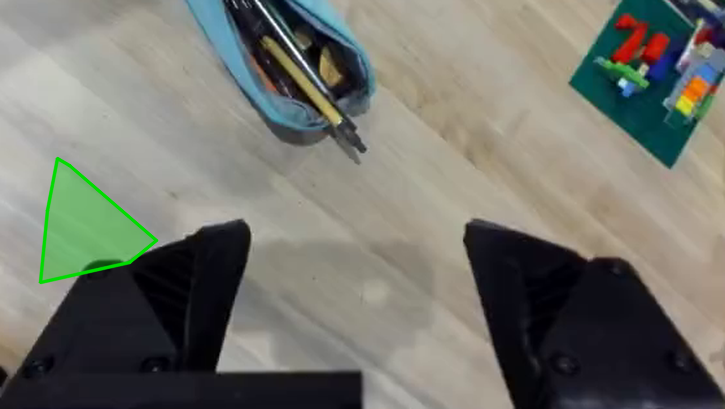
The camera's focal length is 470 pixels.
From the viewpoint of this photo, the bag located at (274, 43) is 427 millimeters away.
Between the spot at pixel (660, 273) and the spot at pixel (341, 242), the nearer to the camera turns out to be the spot at pixel (341, 242).
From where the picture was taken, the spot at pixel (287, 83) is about 423 millimeters away.
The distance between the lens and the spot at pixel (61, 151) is 412 millimeters.
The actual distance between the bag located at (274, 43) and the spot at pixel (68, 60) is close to 183 millimeters.
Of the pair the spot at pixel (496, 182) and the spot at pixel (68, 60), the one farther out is the spot at pixel (496, 182).
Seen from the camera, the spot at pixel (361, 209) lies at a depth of 469 millimeters.
